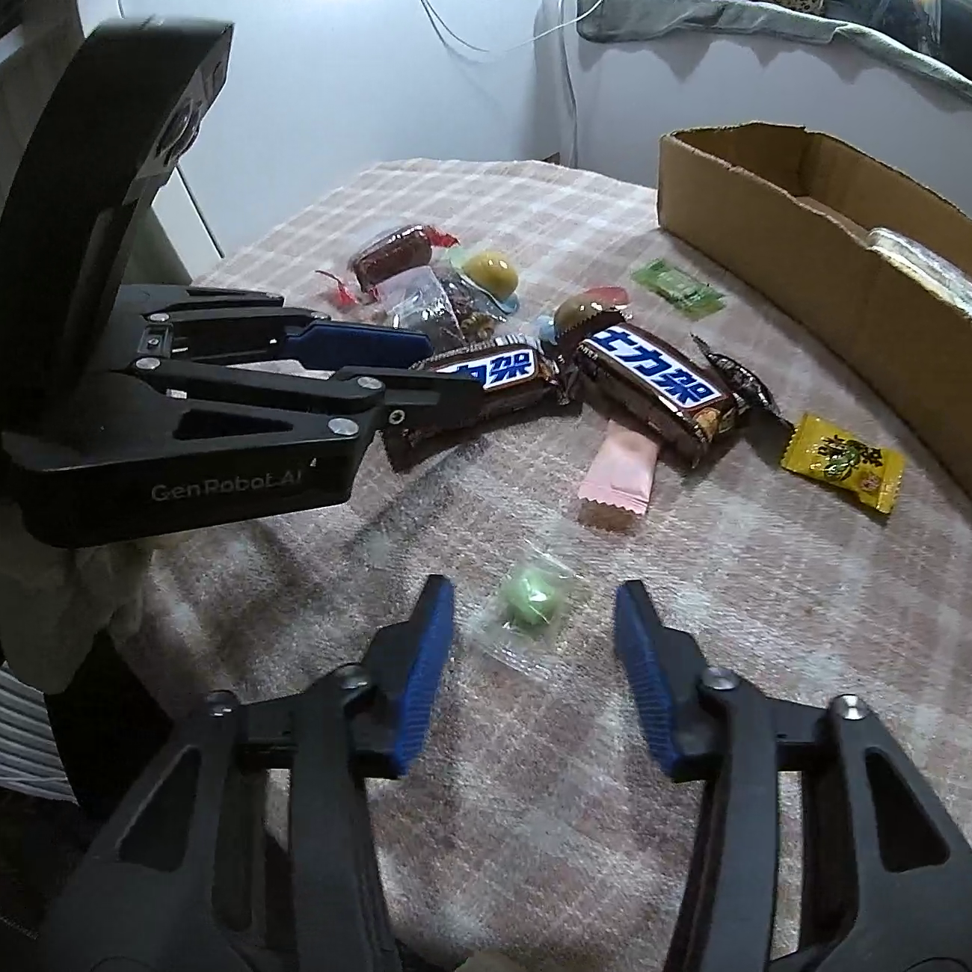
If someone looked at this image through the back of the sheet, on which side of the yellow sachet at x=844, y=460 would they see the pink sachet at x=619, y=466, left or right? right
Once the picture is given a quarter turn to the right, is the yellow sachet at x=844, y=460 positioned lower or higher than the pink sachet at x=619, y=466? lower
